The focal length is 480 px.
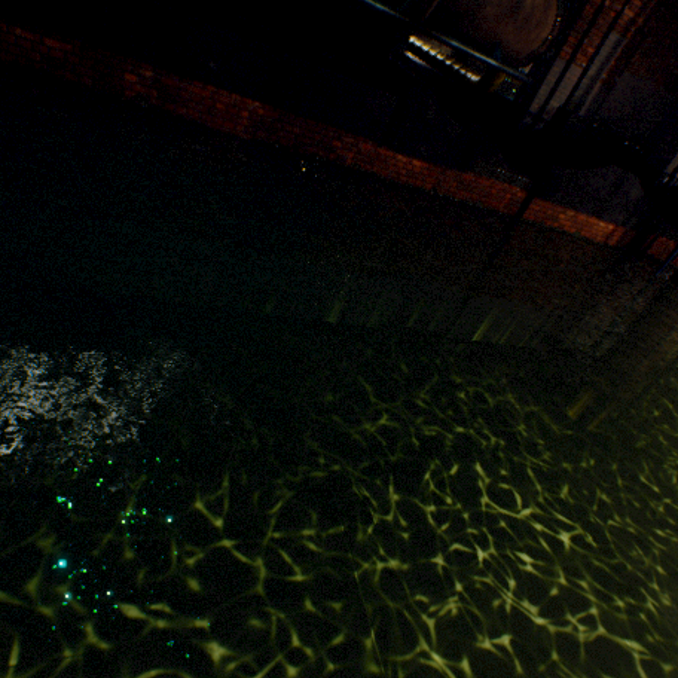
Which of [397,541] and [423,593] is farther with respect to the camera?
[397,541]

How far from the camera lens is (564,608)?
7.55m

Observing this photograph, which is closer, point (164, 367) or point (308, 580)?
point (308, 580)

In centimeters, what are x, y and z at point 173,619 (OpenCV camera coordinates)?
(-191, 329, 568)

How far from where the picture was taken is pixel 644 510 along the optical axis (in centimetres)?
1023

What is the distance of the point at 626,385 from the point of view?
1056 centimetres

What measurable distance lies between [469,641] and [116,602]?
468cm

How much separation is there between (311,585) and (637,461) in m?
9.21

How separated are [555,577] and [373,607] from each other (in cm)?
366

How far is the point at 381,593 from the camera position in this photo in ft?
21.5

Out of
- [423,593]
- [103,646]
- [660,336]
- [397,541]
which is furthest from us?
[660,336]

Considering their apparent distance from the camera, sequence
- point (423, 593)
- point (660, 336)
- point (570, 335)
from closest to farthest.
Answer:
1. point (423, 593)
2. point (660, 336)
3. point (570, 335)

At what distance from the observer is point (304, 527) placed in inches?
276

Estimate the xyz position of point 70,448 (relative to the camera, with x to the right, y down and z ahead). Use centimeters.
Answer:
(-362, 150, 670)

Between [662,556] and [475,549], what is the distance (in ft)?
15.1

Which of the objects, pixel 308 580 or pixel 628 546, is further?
pixel 628 546

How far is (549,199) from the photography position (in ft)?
29.0

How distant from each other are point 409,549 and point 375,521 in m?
0.69

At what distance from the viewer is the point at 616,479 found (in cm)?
1066

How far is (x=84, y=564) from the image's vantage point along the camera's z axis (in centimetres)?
583

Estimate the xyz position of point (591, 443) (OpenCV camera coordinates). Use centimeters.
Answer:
(607, 253, 1105)

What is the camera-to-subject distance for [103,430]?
695 cm

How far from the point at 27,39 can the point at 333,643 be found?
26.1 feet
